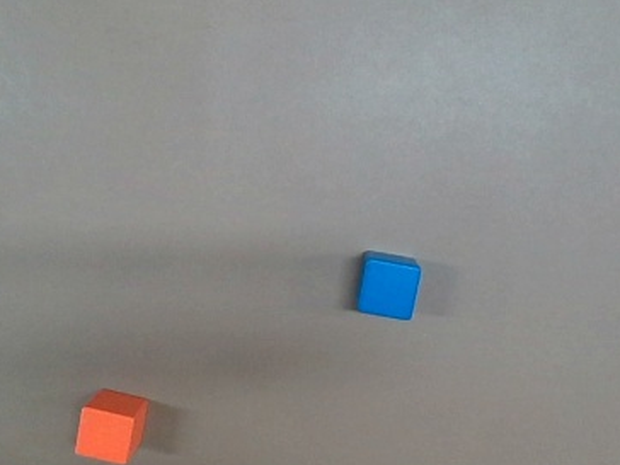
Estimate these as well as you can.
Give me the range from the camera to the orange block seen at (113, 419). In mm, please.

613

I'm curious how wide the blue block seen at (389, 276) is. In mm, please.

50

What gripper opening do I need for the orange block seen at (113, 419)? In mm, please.

57

What's the straight distance from the orange block seen at (113, 419) over to the blue block seen at (389, 276)? In mm, please.

289

